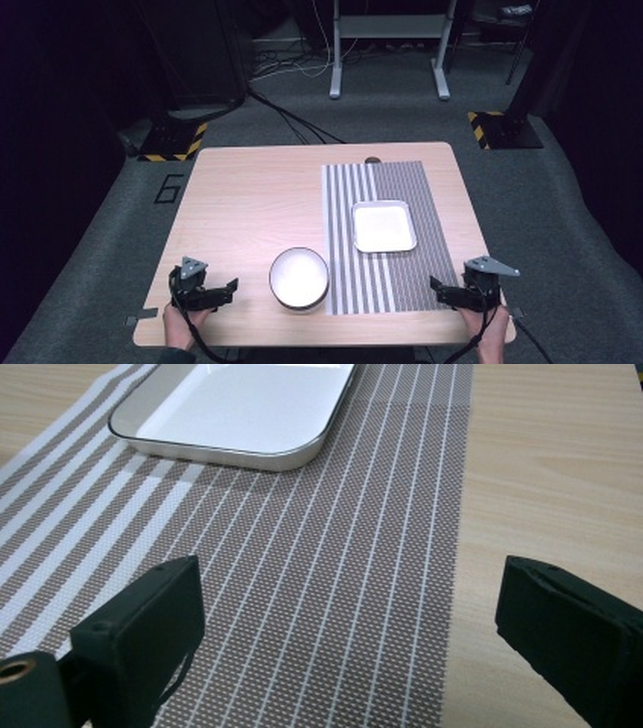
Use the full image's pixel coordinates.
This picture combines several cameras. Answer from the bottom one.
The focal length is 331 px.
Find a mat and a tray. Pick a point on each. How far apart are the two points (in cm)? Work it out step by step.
Mat: pixel (319, 562), depth ≈ 15.8 cm
Tray: pixel (234, 410), depth ≈ 23.4 cm
Gap across the image ≈ 12.1 cm
Depth gap = 23.4 − 15.8 = 7.6 cm
Straight-line distance = √(gap across the image² + depth gap²) = √(12.1² + 7.6²) = 14.3 cm
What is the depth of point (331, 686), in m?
0.127
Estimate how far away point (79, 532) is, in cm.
18.6
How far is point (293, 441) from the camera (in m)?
0.207
